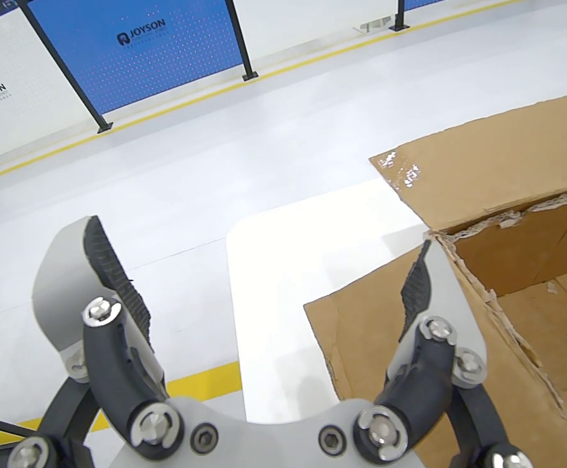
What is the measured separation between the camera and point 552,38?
2.107 metres

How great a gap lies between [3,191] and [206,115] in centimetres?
178.6

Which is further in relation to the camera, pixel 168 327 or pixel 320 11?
pixel 320 11

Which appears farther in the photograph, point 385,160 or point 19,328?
point 19,328

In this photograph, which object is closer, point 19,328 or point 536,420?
point 536,420

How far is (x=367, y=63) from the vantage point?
238.4 centimetres

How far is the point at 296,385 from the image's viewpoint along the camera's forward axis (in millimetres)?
336

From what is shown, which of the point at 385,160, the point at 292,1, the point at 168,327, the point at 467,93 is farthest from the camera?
the point at 292,1

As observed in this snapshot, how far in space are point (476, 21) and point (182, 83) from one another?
258.9cm

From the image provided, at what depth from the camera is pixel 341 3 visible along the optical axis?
2450 millimetres

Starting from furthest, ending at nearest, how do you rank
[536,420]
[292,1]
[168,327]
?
[292,1] → [168,327] → [536,420]

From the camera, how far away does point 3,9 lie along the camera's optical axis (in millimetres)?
1898

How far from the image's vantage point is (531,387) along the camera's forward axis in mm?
166

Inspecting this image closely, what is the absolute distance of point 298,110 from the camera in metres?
2.093

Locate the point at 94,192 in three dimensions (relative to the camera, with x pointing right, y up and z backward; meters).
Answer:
(-1.277, 0.280, -1.953)

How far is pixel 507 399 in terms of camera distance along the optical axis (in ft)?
0.555

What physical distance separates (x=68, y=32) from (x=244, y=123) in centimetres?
155.6

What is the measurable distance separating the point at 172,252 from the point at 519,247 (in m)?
1.405

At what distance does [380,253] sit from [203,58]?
2.650 metres

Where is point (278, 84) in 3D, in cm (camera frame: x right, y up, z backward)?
(-4.0, 122.1, -244.0)

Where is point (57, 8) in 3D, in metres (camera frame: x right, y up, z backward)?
(-1.642, 1.647, -1.972)

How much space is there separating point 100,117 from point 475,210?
3064 millimetres

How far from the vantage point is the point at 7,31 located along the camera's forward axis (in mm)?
1967
